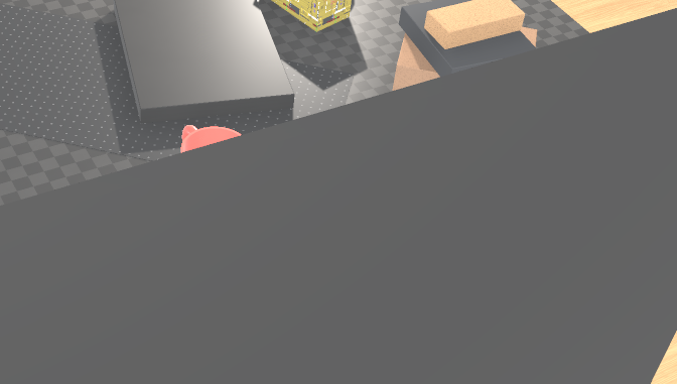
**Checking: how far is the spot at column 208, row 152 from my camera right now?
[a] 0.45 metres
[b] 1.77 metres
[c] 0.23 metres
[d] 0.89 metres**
d

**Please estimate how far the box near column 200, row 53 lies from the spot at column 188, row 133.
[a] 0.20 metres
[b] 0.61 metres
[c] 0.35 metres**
a

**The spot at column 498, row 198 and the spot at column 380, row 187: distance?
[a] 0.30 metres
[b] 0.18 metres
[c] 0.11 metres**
b

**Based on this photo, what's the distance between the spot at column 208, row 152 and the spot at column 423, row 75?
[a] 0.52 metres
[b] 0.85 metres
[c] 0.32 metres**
a

